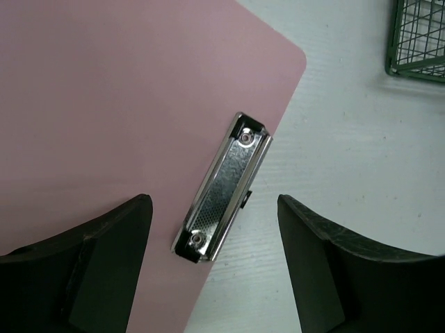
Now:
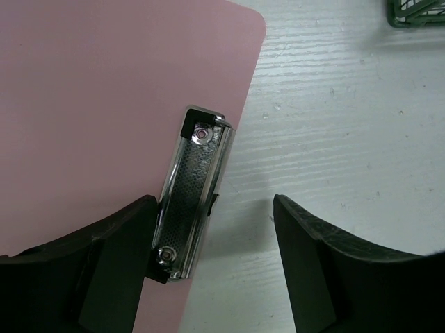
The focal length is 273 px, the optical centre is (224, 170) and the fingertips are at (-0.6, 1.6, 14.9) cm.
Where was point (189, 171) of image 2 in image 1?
[230, 167]
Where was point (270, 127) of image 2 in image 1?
[298, 135]
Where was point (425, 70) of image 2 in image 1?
[403, 109]
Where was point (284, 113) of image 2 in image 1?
[309, 125]
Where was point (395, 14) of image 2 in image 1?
[391, 65]
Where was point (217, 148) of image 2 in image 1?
[256, 152]
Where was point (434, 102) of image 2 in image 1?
[405, 134]
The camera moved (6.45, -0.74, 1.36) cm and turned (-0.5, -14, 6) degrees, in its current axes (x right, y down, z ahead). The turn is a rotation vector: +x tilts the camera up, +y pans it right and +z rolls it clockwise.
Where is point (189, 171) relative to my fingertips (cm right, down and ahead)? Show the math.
Match in image 1: (230, 167)
Lens distortion: small
With the camera's turn undone = (230, 167) rotated by (0.5, 14, -6) degrees = (298, 160)
Disparity in x = 298 - 189 = 109 px
Pixels from centre = 298 - 224 = 74 px
Depth = (focal length * move right - pixels from centre * move ahead) / disparity = (273 * 6.45 - 74 * 1.36) / 109 = (1760.85 - 100.64) / 109 = 1660.21 / 109 = 15.2 cm
Right of the camera = (x - centre x) * depth / focal length = (189 - 224) * 15.2 / 273 = -1.9 cm
Down from the camera = (y - centre y) * depth / focal length = (171 - 170) * 15.2 / 273 = 0.1 cm
From the fingertips = (right, down, depth) - fingertips = (-1.9, 0.1, 15.2) - (-0.6, 1.6, 14.9) = (-1.3, -1.5, 0.3) cm
Between the fingers? maybe
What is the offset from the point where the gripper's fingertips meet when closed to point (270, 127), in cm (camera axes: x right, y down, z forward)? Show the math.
Match in image 1: (298, 135)
Lens distortion: small
With the camera's turn undone = (298, 135) rotated by (0.5, 14, -6) degrees = (372, 117)
Disparity in x = 372 - 270 = 102 px
Pixels from centre = 372 - 224 = 148 px
Depth = (focal length * move right - pixels from centre * move ahead) / disparity = (273 * 6.45 - 148 * 1.36) / 102 = (1760.85 - 201.28) / 102 = 1559.57 / 102 = 15.3 cm
Right of the camera = (x - centre x) * depth / focal length = (270 - 224) * 15.3 / 273 = 2.6 cm
Down from the camera = (y - centre y) * depth / focal length = (127 - 170) * 15.3 / 273 = -2.4 cm
From the fingertips = (right, down, depth) - fingertips = (2.6, -2.4, 15.3) - (-0.6, 1.6, 14.9) = (3.2, -4.0, 0.4) cm
Between the fingers? no
